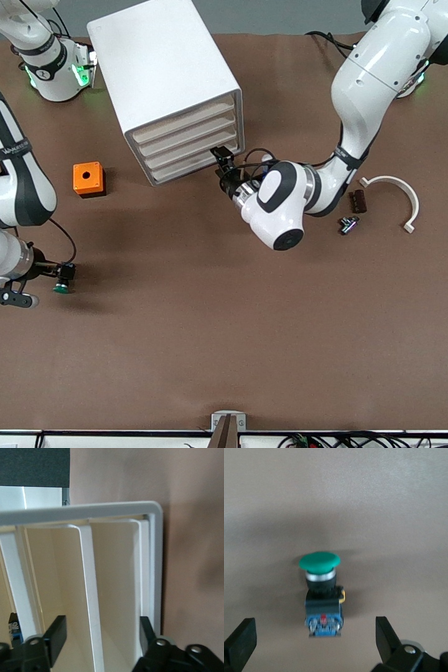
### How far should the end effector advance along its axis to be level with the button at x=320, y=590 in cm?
2.9

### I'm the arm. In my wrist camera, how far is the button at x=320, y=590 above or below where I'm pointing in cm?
up by 1.6

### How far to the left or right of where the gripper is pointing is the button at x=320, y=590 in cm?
right by 0.3

